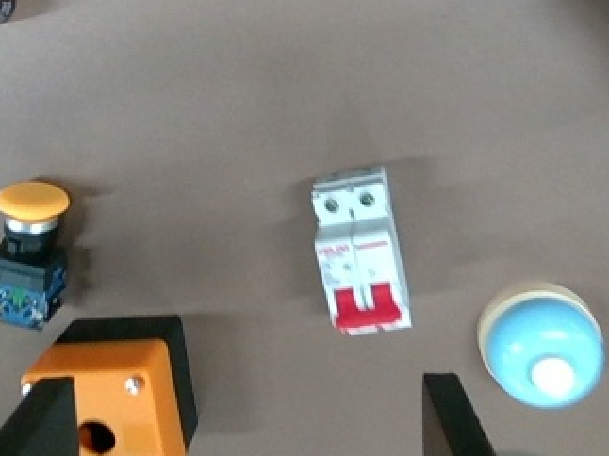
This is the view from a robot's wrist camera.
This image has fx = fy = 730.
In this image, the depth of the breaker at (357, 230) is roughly 347 millimeters.
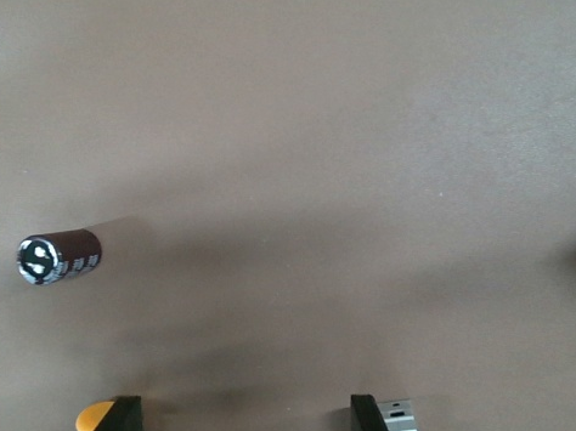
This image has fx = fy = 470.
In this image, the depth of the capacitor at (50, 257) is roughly 273 millimeters.
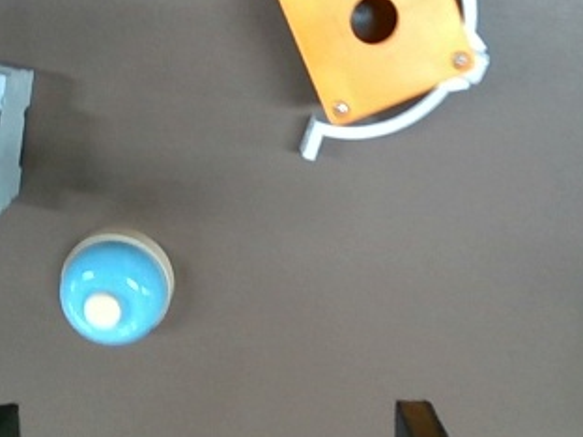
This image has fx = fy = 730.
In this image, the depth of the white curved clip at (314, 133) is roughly 377 millimeters.
